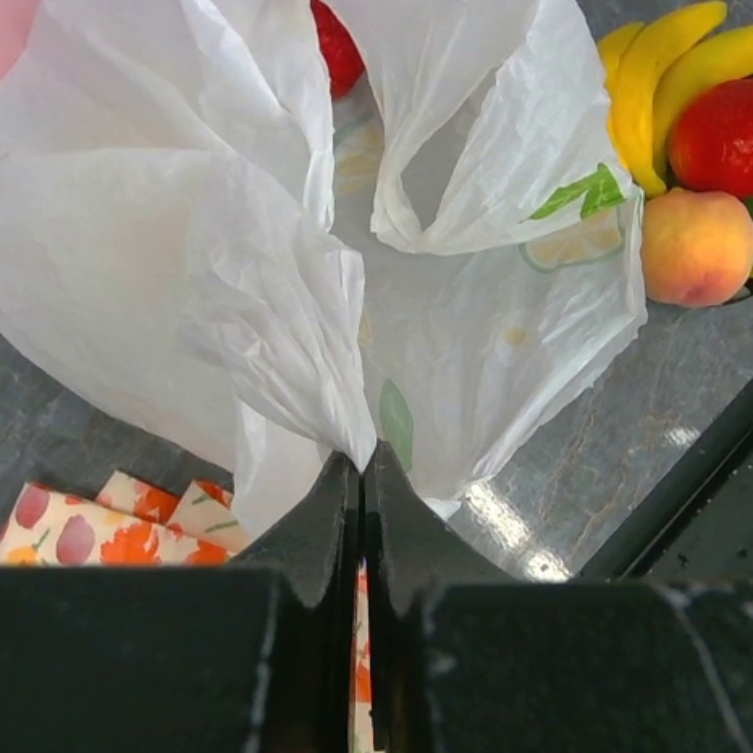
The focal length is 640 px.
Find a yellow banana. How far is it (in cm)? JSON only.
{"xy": [740, 52], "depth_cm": 43.1}
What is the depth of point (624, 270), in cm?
30.8
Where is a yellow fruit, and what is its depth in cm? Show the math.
Pixel: (697, 233)
Opposite edges: (695, 306), (701, 193)
Apparent size = sqrt((701 - 695)**2 + (306 - 193)**2) = 113 px
Actual size ~ 7.2 cm
Depth = focal length * actual size / apparent size = 640 * 7.2 / 113 = 40.8 cm
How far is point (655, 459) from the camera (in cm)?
46.5
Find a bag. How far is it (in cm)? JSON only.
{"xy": [62, 222], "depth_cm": 29.8}
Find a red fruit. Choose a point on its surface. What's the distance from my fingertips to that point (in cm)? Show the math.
Where the fingertips would meet: pixel (363, 456), depth ~ 14.9 cm
Red fruit: pixel (734, 144), depth ~ 39.3 cm
Forward = object depth - fingertip depth = 39.3 - 14.9 = 24.4 cm
Right of the fingertips ~ 22.9 cm
Down from the fingertips ~ -16.4 cm
Total distance = sqrt(forward**2 + right**2 + down**2) = sqrt(24.4**2 + 22.9**2 + (-16.4)**2) = 37.3 cm
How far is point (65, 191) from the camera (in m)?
0.29
